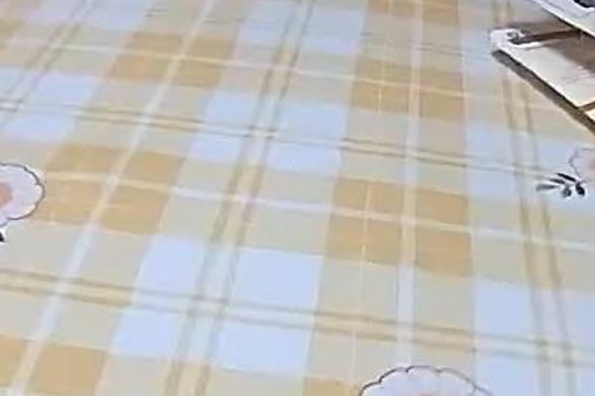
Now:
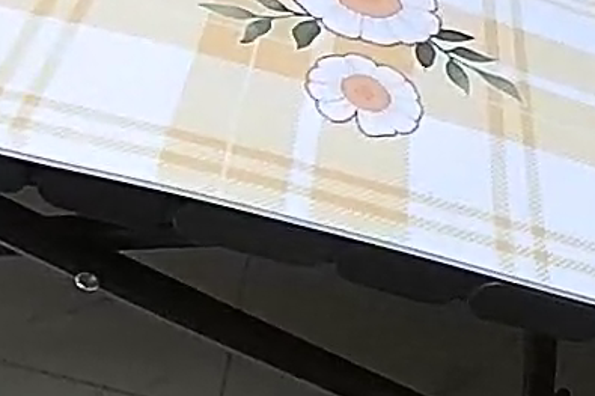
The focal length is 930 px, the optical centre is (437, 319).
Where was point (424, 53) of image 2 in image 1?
out of view
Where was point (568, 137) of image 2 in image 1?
out of view
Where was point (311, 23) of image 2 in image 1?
out of view
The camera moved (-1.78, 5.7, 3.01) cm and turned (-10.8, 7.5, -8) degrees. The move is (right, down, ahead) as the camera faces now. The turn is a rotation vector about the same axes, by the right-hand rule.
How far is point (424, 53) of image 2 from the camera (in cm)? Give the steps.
Match in image 1: out of view, so can't triangulate
Depth by eye ≈ 21.8 cm
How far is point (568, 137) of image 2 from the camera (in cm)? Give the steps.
Match in image 1: out of view, so can't triangulate
Depth by eye ≈ 21.8 cm
